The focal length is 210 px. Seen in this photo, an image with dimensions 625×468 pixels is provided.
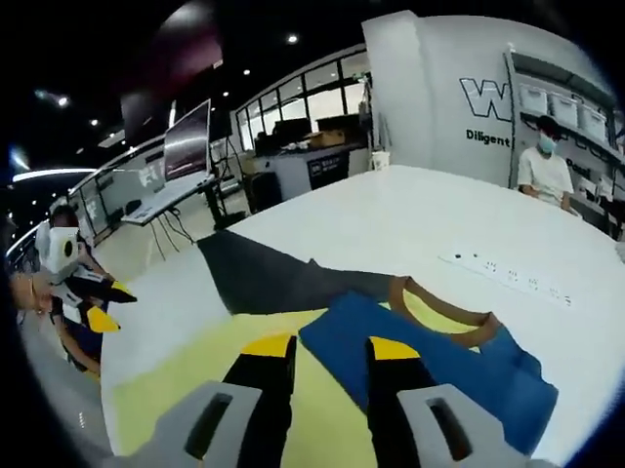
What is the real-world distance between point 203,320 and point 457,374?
36.0 cm

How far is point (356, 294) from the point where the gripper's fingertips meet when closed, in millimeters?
136

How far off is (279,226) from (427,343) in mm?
459

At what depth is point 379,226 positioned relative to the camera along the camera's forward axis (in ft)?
1.351

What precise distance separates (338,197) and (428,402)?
623 mm

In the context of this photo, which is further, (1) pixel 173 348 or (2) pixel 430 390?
(1) pixel 173 348

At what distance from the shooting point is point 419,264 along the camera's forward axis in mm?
283

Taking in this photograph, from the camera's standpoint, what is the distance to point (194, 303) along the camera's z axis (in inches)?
13.14

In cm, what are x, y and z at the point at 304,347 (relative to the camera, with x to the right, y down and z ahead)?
(-2.0, 11.4, 20.4)

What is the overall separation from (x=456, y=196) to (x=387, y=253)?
0.307m

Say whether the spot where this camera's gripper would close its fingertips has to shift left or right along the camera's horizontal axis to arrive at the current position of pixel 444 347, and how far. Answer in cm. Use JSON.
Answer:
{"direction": "right", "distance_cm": 11.1}

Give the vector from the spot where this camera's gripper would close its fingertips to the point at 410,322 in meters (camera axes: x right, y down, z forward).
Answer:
(0.087, 0.033, 0.075)

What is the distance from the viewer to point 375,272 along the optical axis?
0.295 meters

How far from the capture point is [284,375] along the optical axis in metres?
0.069

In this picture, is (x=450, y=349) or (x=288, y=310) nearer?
(x=450, y=349)

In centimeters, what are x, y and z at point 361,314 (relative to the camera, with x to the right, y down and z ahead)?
(4.6, 8.4, 23.0)

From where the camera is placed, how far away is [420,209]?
43.4 centimetres

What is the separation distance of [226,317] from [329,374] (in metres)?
0.196

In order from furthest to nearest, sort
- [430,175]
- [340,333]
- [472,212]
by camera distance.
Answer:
[430,175]
[472,212]
[340,333]

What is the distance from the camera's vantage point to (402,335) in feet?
0.627

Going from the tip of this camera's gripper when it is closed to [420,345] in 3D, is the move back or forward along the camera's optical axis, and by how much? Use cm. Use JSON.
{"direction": "forward", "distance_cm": 4.6}

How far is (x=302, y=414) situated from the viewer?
0.134m

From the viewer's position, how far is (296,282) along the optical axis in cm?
32.1

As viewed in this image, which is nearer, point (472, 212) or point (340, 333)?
point (340, 333)

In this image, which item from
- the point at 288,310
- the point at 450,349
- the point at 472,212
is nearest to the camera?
the point at 450,349

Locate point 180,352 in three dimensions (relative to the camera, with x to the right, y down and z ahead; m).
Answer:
(-0.220, 0.169, 0.229)

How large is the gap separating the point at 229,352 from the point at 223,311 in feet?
0.294
